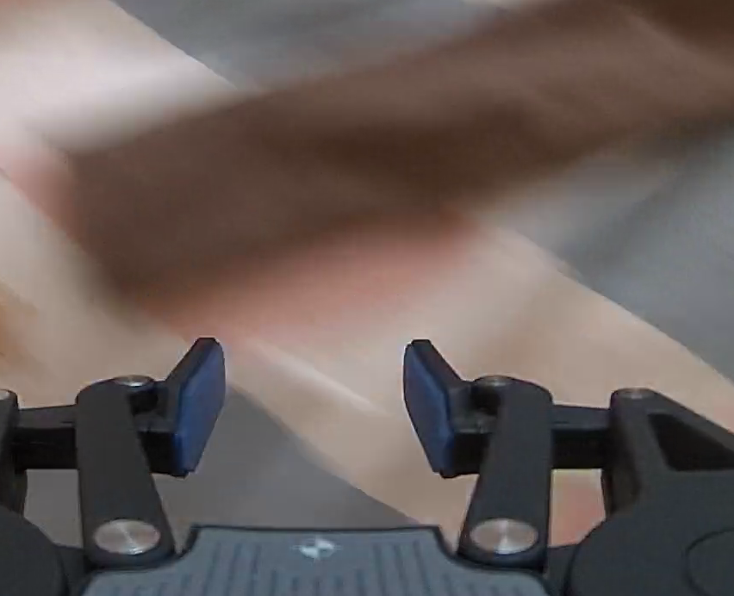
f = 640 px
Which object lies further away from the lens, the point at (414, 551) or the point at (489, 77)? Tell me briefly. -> The point at (489, 77), it's more distant.
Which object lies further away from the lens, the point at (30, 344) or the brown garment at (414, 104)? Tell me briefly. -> The brown garment at (414, 104), it's more distant.
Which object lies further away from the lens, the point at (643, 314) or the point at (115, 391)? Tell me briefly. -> The point at (643, 314), it's more distant.
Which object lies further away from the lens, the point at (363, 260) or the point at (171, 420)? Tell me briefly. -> The point at (363, 260), it's more distant.
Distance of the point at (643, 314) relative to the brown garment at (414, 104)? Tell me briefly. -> 5.0 inches or so.
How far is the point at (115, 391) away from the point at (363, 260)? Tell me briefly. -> My estimate is 6.3 inches.
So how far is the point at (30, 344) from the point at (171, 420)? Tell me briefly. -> The distance is about 6.3 inches.
